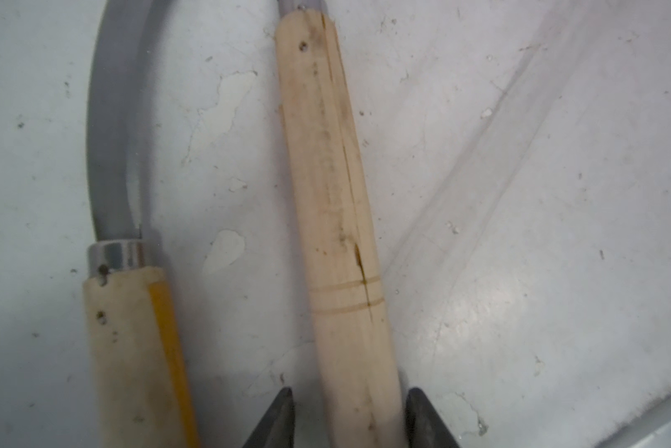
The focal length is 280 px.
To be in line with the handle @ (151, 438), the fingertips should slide 0.06 meters to the left.
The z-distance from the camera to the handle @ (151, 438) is 0.08 meters.
